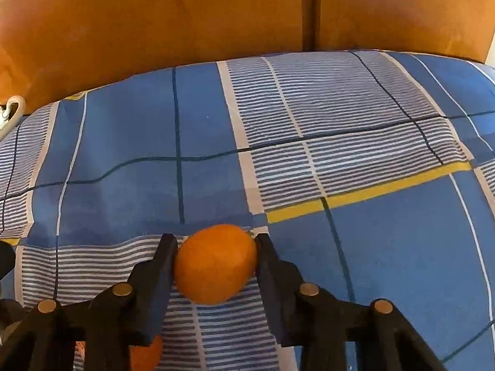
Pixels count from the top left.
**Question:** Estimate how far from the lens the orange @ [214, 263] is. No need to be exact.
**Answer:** 4 inches from the camera.

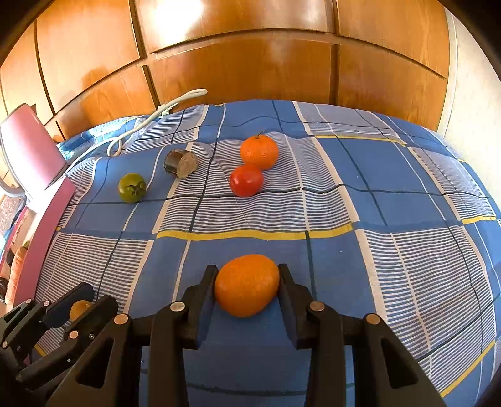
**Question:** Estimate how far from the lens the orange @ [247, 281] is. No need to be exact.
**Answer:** 4 inches from the camera.

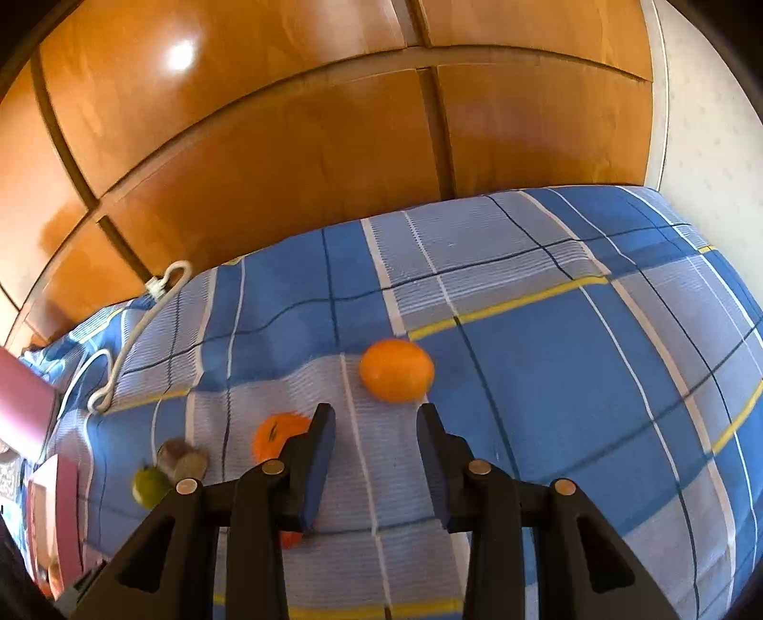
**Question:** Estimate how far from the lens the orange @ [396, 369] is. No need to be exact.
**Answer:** 6 inches from the camera.

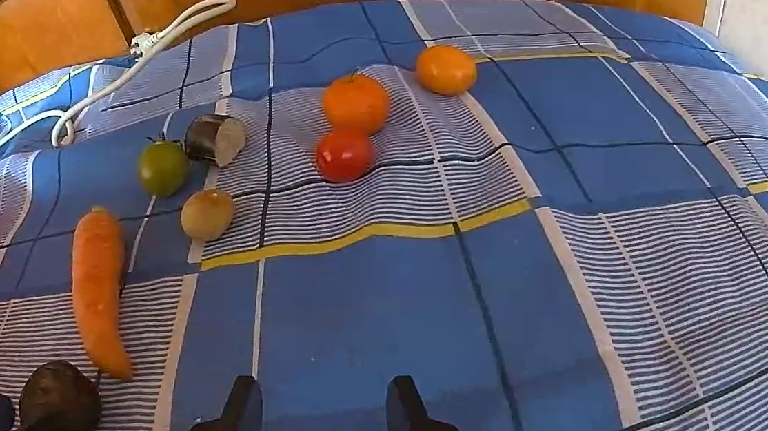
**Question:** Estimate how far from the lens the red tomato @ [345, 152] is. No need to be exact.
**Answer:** 8 inches from the camera.

